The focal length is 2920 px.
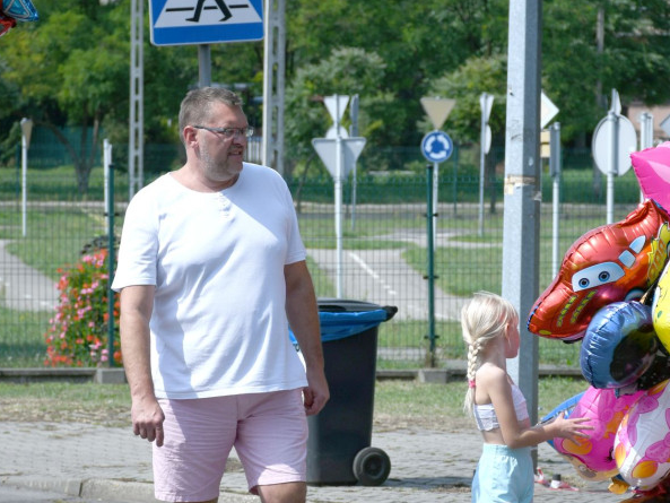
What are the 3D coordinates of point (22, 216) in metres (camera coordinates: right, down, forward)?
(-4.44, -0.50, 41.43)

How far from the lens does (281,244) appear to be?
1058cm

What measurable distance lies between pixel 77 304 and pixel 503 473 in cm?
2029

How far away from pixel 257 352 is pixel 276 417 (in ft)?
1.00

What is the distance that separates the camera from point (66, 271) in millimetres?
30929

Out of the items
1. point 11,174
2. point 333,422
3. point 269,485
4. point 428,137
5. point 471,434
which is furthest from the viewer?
point 11,174

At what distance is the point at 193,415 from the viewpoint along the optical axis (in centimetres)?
1025

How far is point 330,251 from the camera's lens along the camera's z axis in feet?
125

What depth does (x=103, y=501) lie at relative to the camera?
18067 mm

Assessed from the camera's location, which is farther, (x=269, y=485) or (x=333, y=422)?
(x=333, y=422)

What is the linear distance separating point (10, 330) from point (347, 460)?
1552cm

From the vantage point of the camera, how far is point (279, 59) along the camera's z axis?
31289 mm

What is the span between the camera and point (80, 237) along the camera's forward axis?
37.4 meters

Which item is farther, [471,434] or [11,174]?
[11,174]

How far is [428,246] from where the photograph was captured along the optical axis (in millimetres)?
31582

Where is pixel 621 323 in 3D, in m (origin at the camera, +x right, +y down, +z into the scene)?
(1.06, 0.27, 10.78)

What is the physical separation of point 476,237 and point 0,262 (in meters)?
9.99

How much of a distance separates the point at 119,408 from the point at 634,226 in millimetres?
14481

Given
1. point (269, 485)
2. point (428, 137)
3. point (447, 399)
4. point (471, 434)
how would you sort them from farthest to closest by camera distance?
point (428, 137) > point (447, 399) > point (471, 434) > point (269, 485)

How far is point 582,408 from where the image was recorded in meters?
11.6

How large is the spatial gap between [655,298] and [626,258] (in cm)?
38

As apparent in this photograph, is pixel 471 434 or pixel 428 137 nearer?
pixel 471 434

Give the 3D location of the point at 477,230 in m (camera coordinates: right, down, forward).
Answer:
(2.35, -0.35, 48.32)
